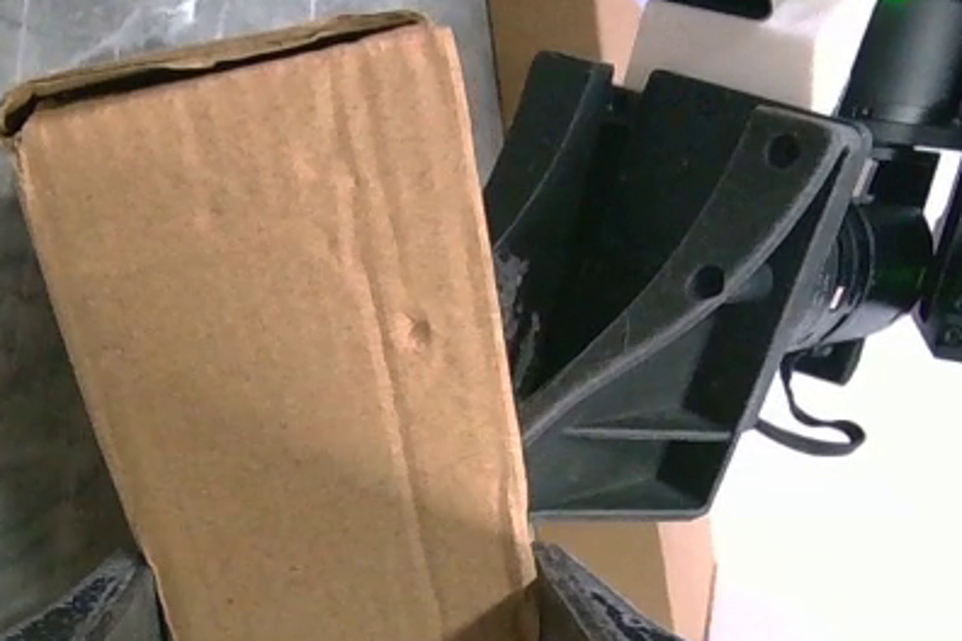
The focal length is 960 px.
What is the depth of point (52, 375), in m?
0.18
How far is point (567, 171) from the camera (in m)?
0.26
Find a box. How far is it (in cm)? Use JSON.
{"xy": [256, 210], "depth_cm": 11.2}
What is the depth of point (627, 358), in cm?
20.8
